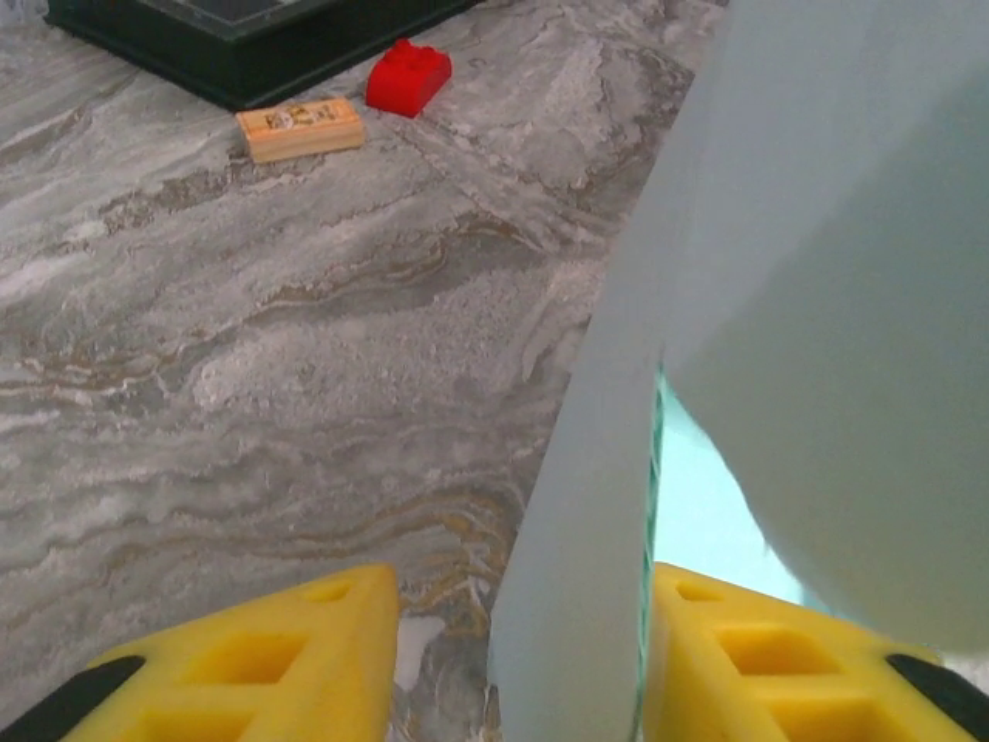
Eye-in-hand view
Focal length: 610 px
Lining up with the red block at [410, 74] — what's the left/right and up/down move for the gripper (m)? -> It needs 0.059 m left and 0.076 m up.
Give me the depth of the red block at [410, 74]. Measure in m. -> 0.355 m from the camera.
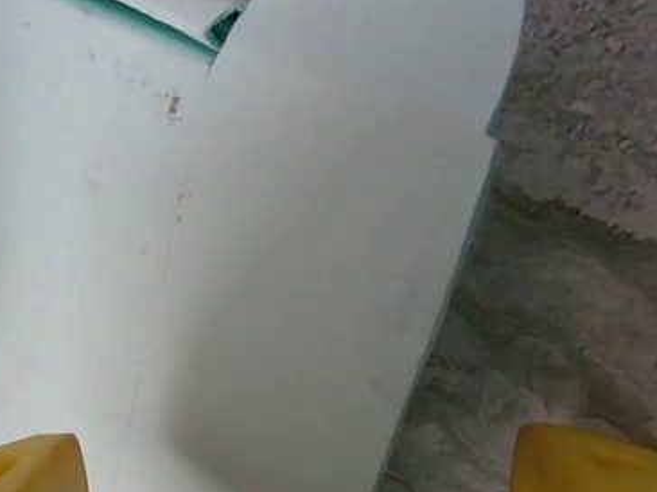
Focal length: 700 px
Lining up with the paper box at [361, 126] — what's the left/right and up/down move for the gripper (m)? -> It needs 0.008 m right and 0.041 m up.
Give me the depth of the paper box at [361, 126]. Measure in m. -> 0.091 m from the camera.
